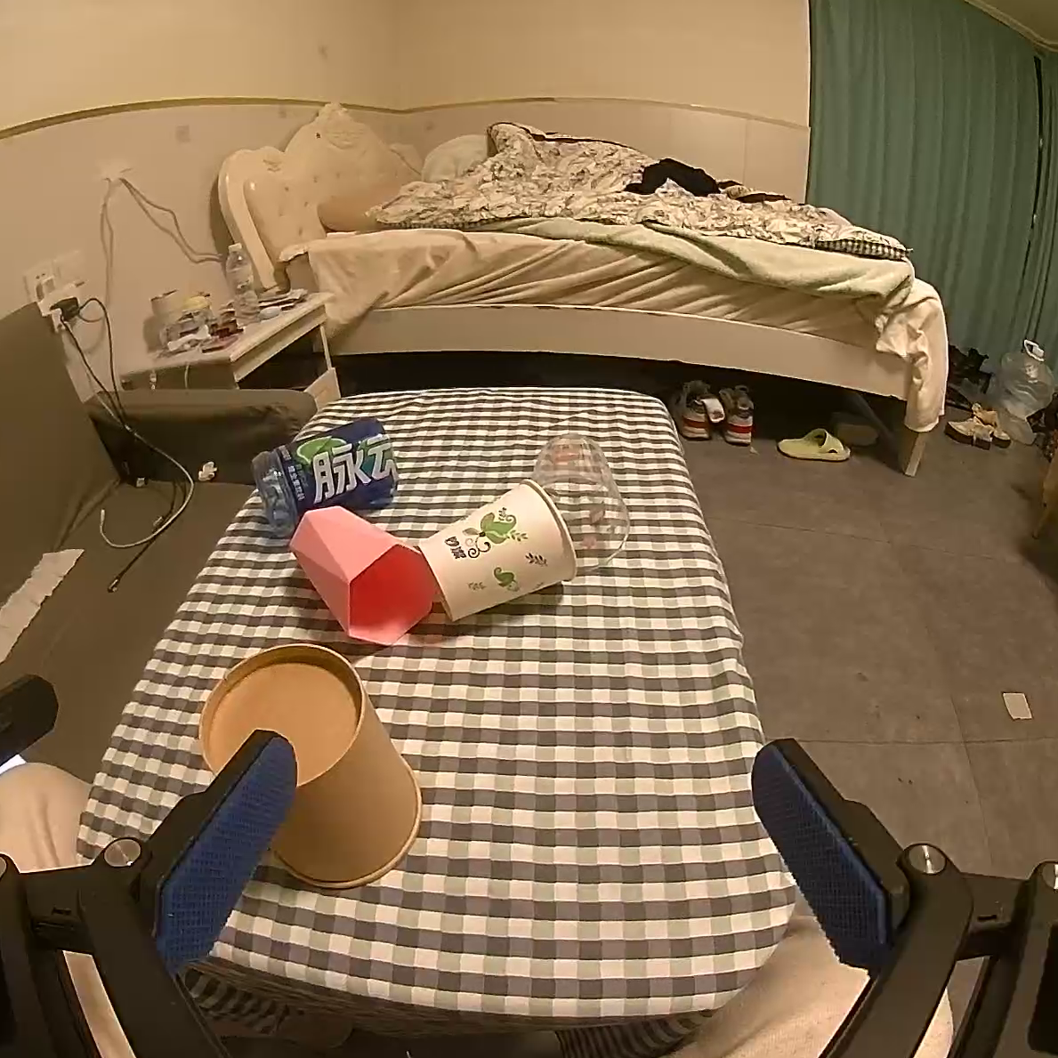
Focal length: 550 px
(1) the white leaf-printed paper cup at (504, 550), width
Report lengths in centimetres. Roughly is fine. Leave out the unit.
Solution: 6
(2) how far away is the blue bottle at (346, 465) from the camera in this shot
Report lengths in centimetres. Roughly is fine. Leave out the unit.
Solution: 40
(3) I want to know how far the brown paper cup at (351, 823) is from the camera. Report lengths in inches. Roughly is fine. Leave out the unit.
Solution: 8
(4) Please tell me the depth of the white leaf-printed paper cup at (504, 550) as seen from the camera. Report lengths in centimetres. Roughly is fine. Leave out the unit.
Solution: 32
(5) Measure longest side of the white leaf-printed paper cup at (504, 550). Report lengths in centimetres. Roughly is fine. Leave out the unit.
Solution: 8
